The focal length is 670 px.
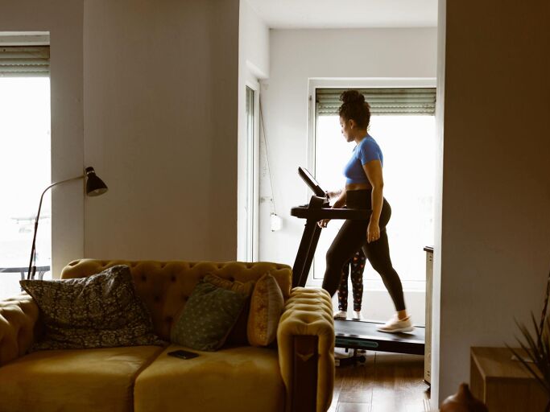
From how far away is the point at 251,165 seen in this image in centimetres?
557

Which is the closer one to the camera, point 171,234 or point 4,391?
point 4,391

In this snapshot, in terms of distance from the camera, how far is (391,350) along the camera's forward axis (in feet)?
14.5

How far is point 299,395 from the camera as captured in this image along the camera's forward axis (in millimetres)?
2788

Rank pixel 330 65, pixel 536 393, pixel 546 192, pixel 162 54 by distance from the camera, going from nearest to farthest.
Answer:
pixel 536 393 < pixel 546 192 < pixel 162 54 < pixel 330 65

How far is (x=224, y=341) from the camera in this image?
321 cm

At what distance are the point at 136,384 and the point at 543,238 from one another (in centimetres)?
209

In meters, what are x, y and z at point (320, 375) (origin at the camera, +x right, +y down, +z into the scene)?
(0.19, 0.70, 2.79)

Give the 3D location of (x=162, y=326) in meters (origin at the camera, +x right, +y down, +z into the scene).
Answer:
(-0.58, 0.62, 3.46)

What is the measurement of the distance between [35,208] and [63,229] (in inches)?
11.0

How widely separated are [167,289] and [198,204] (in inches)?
38.4

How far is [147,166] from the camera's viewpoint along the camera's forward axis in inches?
174

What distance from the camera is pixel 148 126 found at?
4404mm

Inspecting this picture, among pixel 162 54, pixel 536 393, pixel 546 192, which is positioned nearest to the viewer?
pixel 536 393

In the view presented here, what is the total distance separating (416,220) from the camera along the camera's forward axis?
578 centimetres

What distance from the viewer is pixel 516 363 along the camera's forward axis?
119 inches

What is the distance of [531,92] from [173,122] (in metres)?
2.21

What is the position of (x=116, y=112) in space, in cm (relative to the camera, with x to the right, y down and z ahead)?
(-104, -62, 439)

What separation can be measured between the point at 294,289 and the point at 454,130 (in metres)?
1.17

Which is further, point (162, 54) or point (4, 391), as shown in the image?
point (162, 54)

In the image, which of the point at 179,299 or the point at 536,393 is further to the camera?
the point at 179,299

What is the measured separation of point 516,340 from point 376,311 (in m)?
2.32

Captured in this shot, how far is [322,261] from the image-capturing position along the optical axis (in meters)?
5.88
